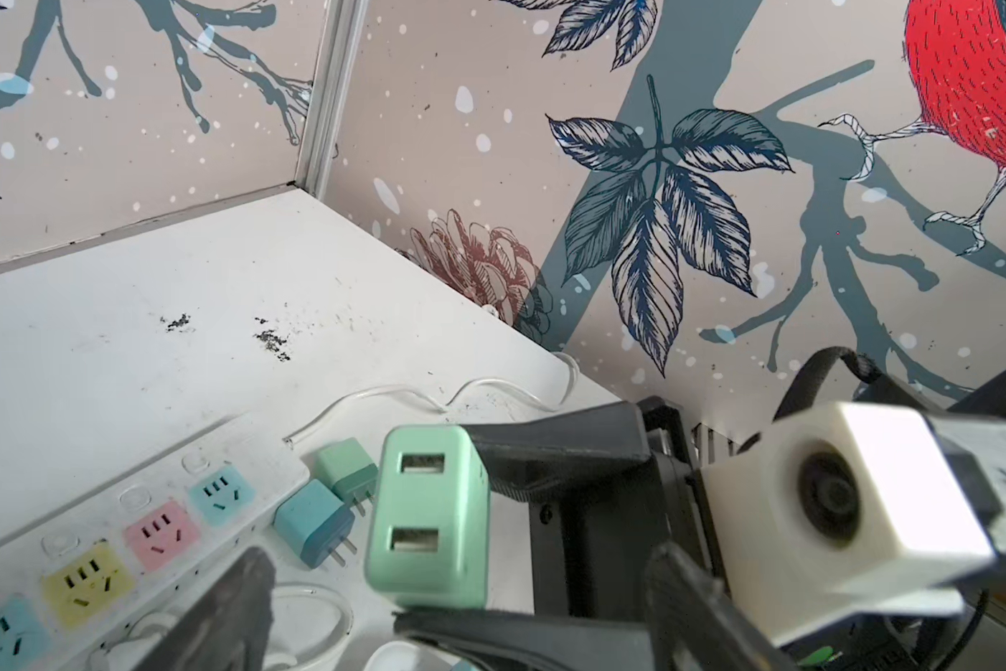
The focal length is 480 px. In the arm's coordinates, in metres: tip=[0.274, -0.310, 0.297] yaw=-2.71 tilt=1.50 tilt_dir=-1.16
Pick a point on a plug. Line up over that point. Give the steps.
Plug: pixel (426, 517)
Going straight down, the gripper lands: below the picture
Gap right in the picture: about 0.000 m
Gap up in the picture: about 0.023 m
Picture right, in the arm's axes = (cos(yaw), sin(yaw)) = (cos(-2.71), sin(-2.71)) = (-0.908, -0.418)
Picture up, in the arm's axes = (-sin(yaw), cos(yaw)) = (0.418, -0.908)
Move = gap right * picture right + gap up * picture up = 0.000 * (-0.908, -0.418) + 0.023 * (0.418, -0.908) = (0.010, -0.021) m
Target = tip + move = (0.274, -0.310) + (0.010, -0.021) = (0.284, -0.331) m
Length of the move = sqrt(0.010^2 + (-0.021)^2) = 0.023 m
Lined up already (within 0.02 m)? 0.023 >= 0.02, so no
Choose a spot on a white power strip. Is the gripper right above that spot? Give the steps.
White power strip: pixel (225, 446)
Going straight down, the gripper lands: below the picture
Gap right in the picture: about -0.102 m
Gap up in the picture: about 0.212 m
Picture right, in the arm's axes = (cos(yaw), sin(yaw)) = (cos(-2.71), sin(-2.71)) = (-0.908, -0.418)
Picture up, in the arm's axes = (-sin(yaw), cos(yaw)) = (0.418, -0.908)
Move = gap right * picture right + gap up * picture up = -0.102 * (-0.908, -0.418) + 0.212 * (0.418, -0.908) = (0.181, -0.150) m
Target = tip + move = (0.274, -0.310) + (0.181, -0.150) = (0.455, -0.460) m
Length of the move = sqrt(0.181^2 + (-0.150)^2) = 0.235 m
Lined up (within 0.02 m)? 0.235 >= 0.02, so no
